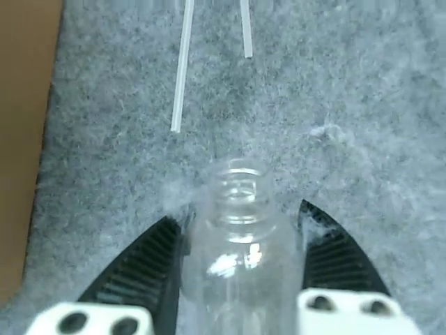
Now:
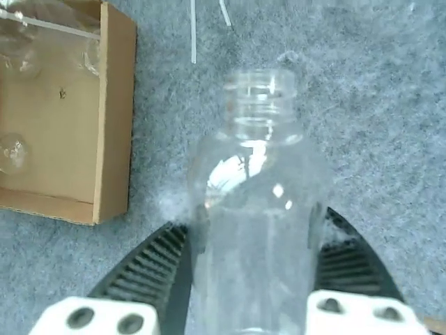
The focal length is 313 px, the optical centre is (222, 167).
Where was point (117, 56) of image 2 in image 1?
[15, 65]
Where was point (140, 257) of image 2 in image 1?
on the gripper
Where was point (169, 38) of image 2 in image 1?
[129, 34]
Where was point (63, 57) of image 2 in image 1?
out of view
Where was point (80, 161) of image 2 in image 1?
out of view
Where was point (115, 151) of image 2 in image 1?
[1, 230]
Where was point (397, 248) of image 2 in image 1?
out of view
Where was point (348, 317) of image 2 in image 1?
on the gripper
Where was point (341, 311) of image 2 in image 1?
on the gripper
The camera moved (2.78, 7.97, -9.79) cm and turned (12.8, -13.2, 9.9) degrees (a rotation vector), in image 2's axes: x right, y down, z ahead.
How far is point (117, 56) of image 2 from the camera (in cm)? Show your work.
Same point in image 1: (15, 65)
Lens distortion: small
With the camera's turn undone = (15, 65) rotated by (-12.8, 13.2, -9.9) degrees = (105, 171)
Disparity in y = 171 - 56 = 115 px
Pixels from centre = 171 - 167 = 4 px
Depth = (focal length × move down - pixels from centre × move ahead) / disparity = (313 × 7.97 - 4 × (-9.79)) / 115 = (2494.61 - (-39.16)) / 115 = 2533.77 / 115 = 22.0 cm
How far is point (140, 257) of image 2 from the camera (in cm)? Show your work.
Same point in image 1: it moves with the camera, so can't triangulate
Depth by eye ≈ 10.1 cm
